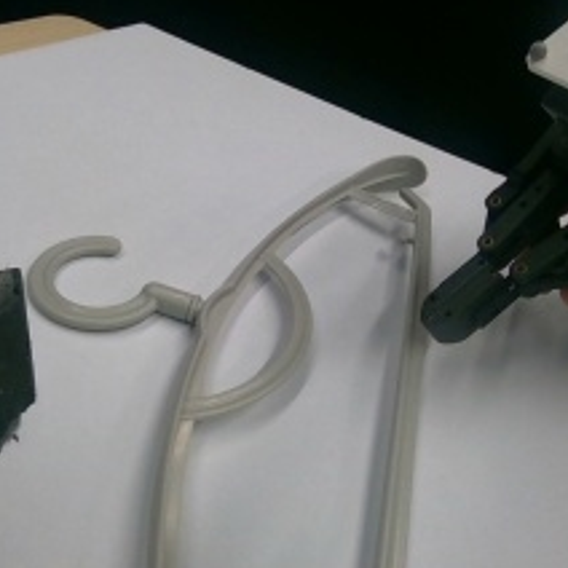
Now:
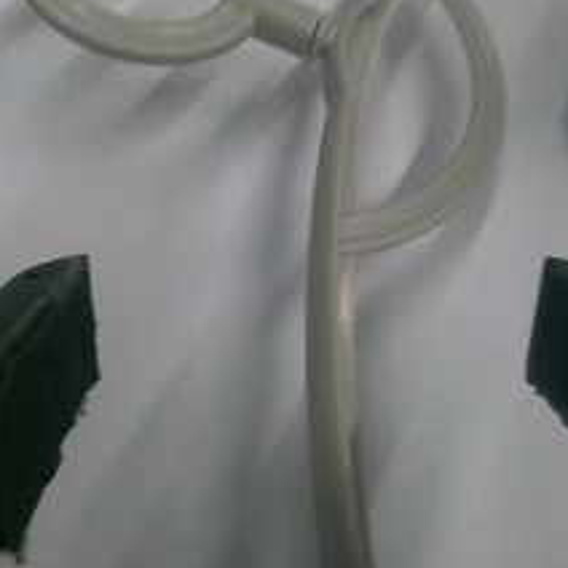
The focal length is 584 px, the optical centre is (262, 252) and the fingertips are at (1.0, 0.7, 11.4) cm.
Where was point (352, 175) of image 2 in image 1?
[198, 378]
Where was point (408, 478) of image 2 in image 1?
[220, 560]
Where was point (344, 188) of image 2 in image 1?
[190, 385]
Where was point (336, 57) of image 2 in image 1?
[199, 319]
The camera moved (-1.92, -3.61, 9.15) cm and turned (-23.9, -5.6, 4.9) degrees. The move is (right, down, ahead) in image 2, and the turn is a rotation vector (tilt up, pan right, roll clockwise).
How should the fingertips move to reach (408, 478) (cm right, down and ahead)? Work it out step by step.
Same point in image 1: (220, 560)
Lens distortion: small
With the camera's turn undone = (220, 560) rotated by (23.9, 5.6, -4.9) degrees = (293, 292)
Shift in y = 292 − 478 = -186 px
Pixels from centre = 292 − 252 = 40 px
Depth = (focal length × move down − pixels from centre × move ahead) / shift = (584 × (-3.61) − 40 × 9.15) / (-186) = (-2108.24 − 366) / (-186) = -2474.24 / (-186) = 13.3 cm
Right of the camera = (x − centre x) × depth / focal length = (408 − 262) × 13.3 / 584 = 3.3 cm
Down from the camera = (y − centre y) × depth / focal length = (478 − 252) × 13.3 / 584 = 5.1 cm
Offset = (right, down, depth) − fingertips = (3.3, 5.1, 13.3) − (1.0, 0.7, 11.4) = (2.3, 4.4, 1.9) cm
Between the fingers? no
